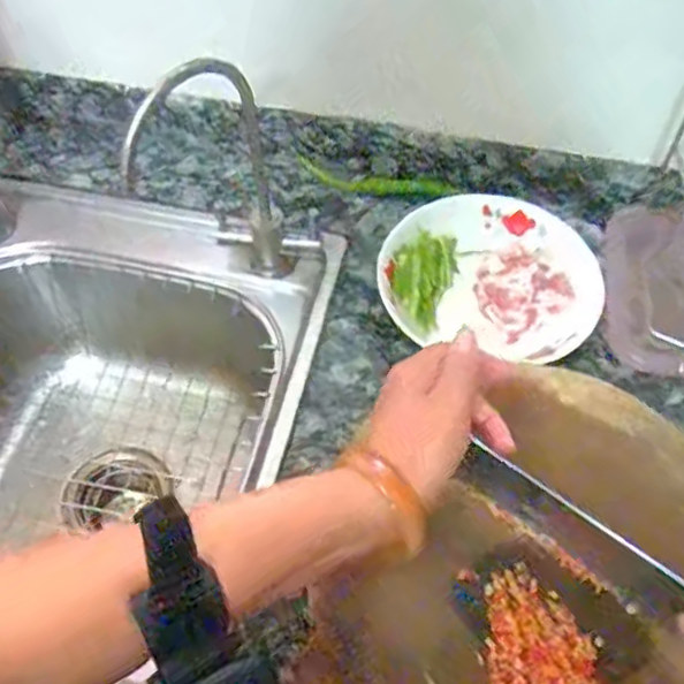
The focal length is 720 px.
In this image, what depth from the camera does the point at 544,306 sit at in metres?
0.607

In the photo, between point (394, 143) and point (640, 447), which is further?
point (394, 143)

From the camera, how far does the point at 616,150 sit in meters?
0.655

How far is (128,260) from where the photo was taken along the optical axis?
2.327 ft

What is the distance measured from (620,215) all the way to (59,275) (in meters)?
0.540

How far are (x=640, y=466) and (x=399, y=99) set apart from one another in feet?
1.265

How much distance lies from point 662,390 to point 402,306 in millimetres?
222

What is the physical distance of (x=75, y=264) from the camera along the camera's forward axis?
0.705 meters

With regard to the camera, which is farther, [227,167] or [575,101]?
[227,167]

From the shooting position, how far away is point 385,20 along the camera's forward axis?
61.1cm

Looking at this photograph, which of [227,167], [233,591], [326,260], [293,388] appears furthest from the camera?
[227,167]

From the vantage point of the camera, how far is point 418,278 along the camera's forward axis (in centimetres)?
62.9

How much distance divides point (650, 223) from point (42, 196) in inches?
23.03

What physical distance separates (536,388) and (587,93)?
0.295 meters

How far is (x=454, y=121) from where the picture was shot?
674 mm

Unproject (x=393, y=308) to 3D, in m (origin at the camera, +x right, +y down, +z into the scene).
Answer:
(0.043, -0.029, 0.609)

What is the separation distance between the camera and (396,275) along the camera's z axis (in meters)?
0.621

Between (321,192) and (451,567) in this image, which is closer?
(451,567)

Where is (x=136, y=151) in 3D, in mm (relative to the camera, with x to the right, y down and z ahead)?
(-206, -191, 724)

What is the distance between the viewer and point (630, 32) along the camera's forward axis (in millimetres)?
592

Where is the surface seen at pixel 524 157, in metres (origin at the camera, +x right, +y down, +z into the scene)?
(0.172, -0.174, 0.679)

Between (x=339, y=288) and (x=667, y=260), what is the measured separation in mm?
292

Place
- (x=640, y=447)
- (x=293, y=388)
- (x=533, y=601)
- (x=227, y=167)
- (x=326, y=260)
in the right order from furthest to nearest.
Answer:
(x=227, y=167), (x=326, y=260), (x=293, y=388), (x=640, y=447), (x=533, y=601)
